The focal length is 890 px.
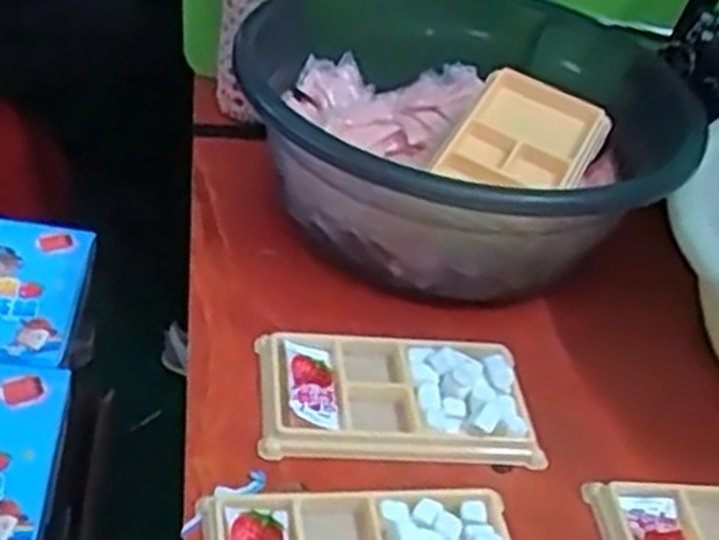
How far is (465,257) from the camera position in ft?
1.63

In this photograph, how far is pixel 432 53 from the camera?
625 mm

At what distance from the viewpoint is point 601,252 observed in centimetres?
50.2

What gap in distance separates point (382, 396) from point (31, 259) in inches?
14.87

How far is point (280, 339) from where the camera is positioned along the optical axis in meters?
0.46

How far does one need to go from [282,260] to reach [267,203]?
53mm

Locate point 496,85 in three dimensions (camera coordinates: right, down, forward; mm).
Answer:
(85, -114, 580)

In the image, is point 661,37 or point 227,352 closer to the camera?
point 227,352

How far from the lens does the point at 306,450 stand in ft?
1.36

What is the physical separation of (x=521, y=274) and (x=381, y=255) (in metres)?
0.08

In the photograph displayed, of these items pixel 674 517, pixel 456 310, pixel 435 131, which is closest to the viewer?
pixel 674 517

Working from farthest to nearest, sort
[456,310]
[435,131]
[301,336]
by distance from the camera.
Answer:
[435,131] > [456,310] > [301,336]

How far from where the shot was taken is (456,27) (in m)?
0.61

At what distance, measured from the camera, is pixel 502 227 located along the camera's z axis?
46.9 centimetres

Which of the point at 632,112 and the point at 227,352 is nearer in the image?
the point at 227,352

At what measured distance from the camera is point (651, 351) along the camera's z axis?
507mm

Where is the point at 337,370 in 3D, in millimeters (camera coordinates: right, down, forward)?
(-11, 51, 452)

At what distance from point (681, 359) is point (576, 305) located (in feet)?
0.20

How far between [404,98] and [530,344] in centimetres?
20.8

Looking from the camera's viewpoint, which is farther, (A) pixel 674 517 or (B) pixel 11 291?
(B) pixel 11 291

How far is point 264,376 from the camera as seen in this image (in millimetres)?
450

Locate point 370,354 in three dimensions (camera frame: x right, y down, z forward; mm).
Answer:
(6, 45, 474)

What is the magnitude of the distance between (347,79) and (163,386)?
78.4 cm
